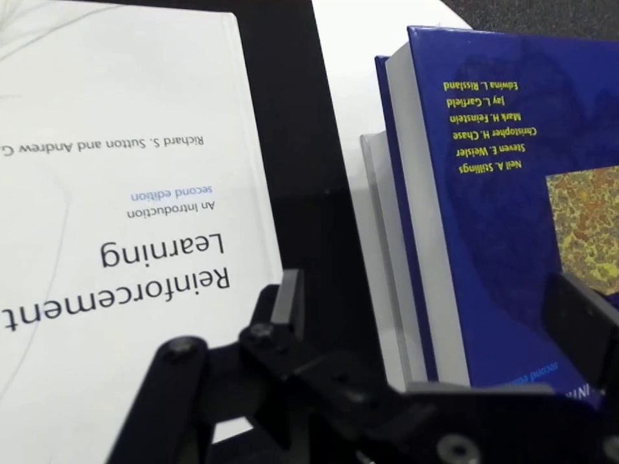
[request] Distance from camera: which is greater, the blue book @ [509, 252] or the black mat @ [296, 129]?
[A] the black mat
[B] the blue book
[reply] [A] the black mat
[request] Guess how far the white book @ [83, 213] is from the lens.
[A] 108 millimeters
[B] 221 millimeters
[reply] [B] 221 millimeters
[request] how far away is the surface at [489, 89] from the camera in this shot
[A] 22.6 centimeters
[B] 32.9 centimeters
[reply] [A] 22.6 centimeters
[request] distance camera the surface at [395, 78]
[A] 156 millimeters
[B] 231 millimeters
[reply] [B] 231 millimeters
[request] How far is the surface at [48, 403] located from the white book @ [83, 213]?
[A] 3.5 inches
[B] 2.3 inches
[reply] [A] 3.5 inches
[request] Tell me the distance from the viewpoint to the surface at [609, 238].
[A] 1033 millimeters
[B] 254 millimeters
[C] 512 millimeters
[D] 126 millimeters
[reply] [B] 254 millimeters
